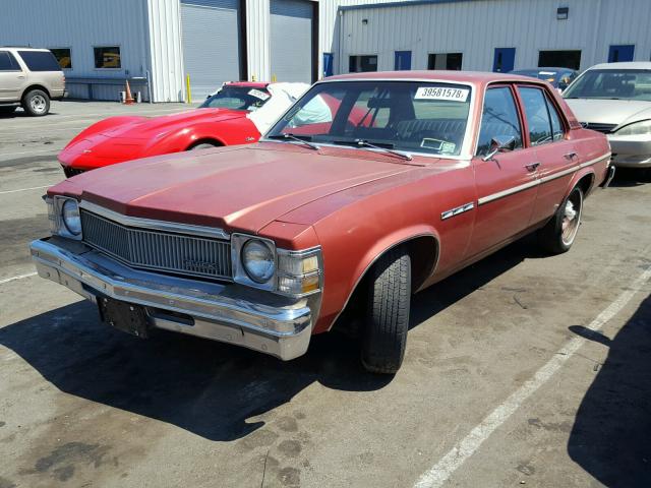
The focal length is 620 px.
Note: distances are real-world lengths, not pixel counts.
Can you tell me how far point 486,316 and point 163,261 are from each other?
235cm

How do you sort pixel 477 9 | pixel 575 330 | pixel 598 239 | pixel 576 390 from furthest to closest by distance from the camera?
pixel 477 9 > pixel 598 239 > pixel 575 330 > pixel 576 390

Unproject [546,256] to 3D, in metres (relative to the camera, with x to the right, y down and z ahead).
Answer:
(2.05, 0.12, 5.74)

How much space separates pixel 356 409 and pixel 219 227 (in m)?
1.18

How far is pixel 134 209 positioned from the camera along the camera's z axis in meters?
3.05

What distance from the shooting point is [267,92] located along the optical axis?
28.5ft

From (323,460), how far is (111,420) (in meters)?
1.10

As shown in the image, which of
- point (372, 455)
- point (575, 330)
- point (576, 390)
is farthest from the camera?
point (575, 330)

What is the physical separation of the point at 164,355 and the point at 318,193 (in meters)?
1.46

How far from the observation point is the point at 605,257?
5711 millimetres

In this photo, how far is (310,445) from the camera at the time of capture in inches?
113

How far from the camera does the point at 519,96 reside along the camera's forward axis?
15.6ft

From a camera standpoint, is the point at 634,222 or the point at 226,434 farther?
the point at 634,222

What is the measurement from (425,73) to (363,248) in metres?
2.04

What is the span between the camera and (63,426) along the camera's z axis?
118 inches

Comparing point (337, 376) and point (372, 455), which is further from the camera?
point (337, 376)

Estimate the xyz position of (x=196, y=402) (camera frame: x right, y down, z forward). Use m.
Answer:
(-0.67, 0.82, 3.22)

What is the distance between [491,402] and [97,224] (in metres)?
2.34

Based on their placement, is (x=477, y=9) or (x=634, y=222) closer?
(x=634, y=222)

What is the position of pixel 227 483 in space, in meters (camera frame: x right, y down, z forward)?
(-0.41, 1.01, 2.60)

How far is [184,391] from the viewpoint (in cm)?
332

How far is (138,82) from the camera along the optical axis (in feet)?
84.7

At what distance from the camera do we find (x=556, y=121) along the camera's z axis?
5309 mm
